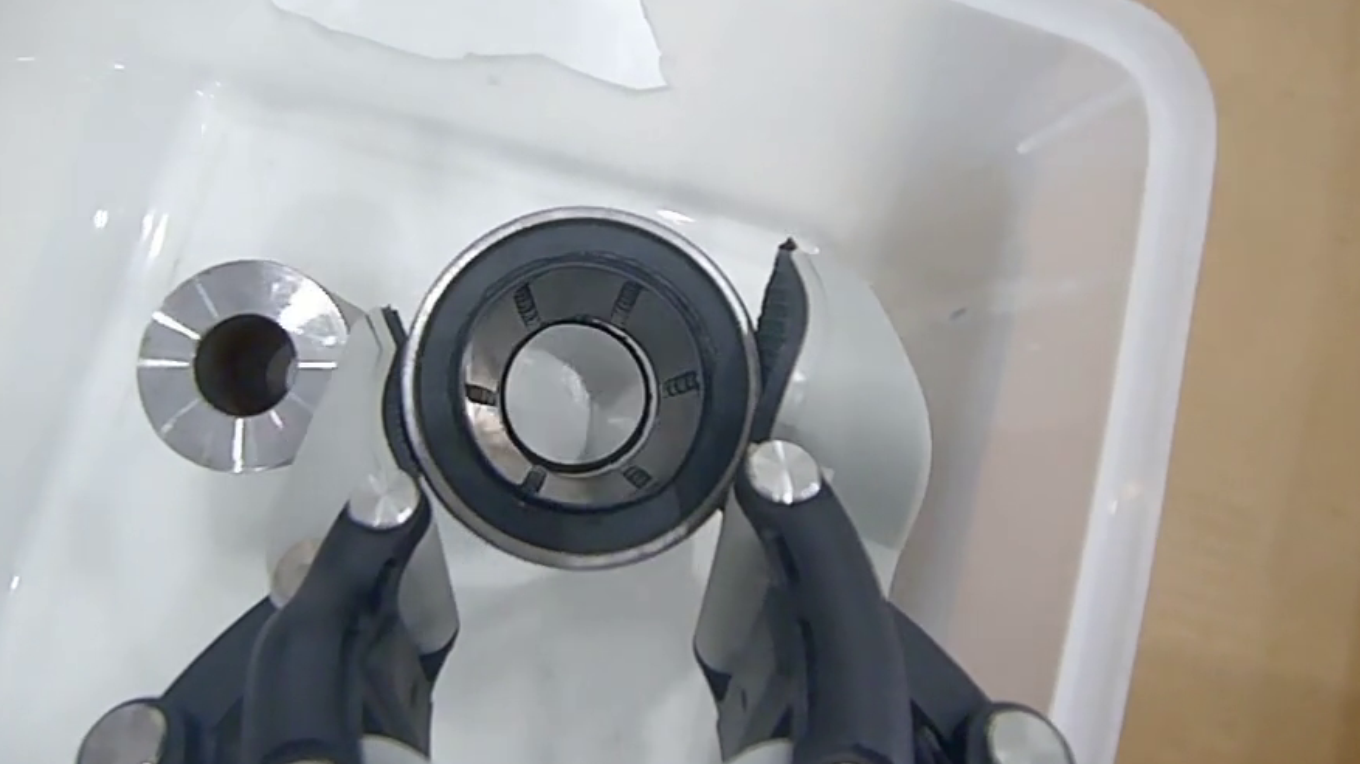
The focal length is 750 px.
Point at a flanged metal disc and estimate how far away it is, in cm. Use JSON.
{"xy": [239, 349], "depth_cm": 13.6}
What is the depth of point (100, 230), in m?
0.179
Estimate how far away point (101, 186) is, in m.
0.180
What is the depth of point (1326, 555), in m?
0.192
